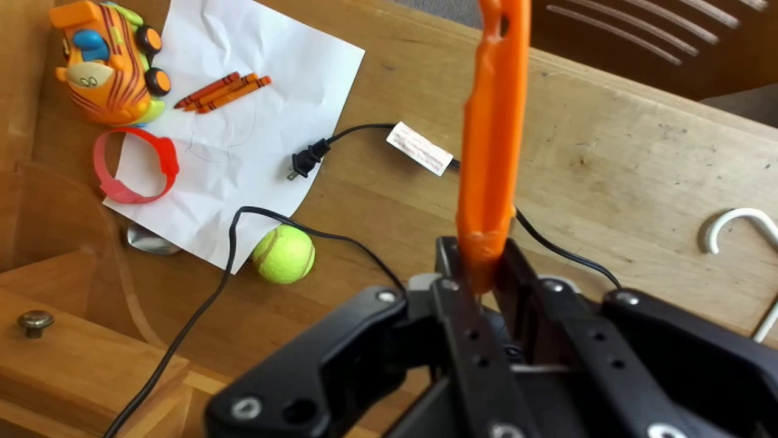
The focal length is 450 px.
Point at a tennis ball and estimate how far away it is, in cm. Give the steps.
Location: (284, 251)
Edges: (263, 277), (306, 234)
Apparent size = √((306 − 263)² + (277 − 234)²) = 61 px
True size ≈ 6.1 cm
Distance from the camera = focal length × true size ÷ apparent size = 450 × 6.1 ÷ 61 = 45.0 cm
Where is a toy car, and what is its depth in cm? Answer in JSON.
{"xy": [114, 83], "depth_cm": 43.6}
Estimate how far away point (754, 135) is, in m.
0.431
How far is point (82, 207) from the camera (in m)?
0.512
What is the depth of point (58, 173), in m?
0.514
